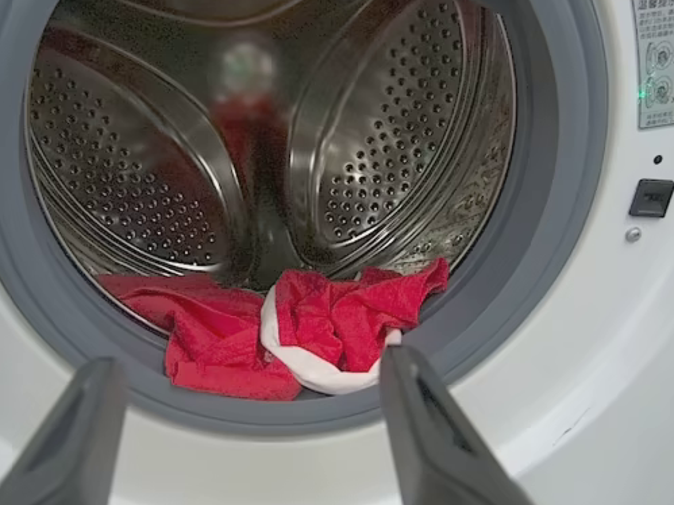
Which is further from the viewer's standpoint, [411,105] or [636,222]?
[411,105]

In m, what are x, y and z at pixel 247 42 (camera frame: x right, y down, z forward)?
(-0.083, -0.196, 0.609)

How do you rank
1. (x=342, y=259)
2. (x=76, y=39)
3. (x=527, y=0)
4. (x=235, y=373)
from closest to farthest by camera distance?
(x=527, y=0) → (x=235, y=373) → (x=76, y=39) → (x=342, y=259)

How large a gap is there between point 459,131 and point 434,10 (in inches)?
4.98

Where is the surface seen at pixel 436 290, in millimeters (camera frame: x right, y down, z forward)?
(64, 25, 440)

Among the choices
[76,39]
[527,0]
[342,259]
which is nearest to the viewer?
[527,0]

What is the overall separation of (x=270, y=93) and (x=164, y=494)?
38.7cm

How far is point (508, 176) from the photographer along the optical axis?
1.318 ft

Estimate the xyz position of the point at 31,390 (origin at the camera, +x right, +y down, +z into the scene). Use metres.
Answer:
(-0.168, 0.077, 0.349)

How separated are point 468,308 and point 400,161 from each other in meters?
0.326

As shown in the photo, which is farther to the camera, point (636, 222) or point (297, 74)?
point (297, 74)

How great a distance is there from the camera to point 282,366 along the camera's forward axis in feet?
1.332

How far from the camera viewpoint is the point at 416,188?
0.716m

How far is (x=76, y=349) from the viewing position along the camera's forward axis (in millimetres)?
345

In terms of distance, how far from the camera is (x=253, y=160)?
0.664 m

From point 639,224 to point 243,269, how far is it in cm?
42.5

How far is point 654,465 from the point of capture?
0.447 metres

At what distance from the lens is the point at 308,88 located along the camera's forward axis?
25.16 inches

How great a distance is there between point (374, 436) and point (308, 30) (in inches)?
14.92

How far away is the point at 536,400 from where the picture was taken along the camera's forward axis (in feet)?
1.401

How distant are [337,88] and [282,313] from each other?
295 mm

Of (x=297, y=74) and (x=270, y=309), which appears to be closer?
(x=270, y=309)

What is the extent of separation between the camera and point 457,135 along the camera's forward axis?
2.282ft
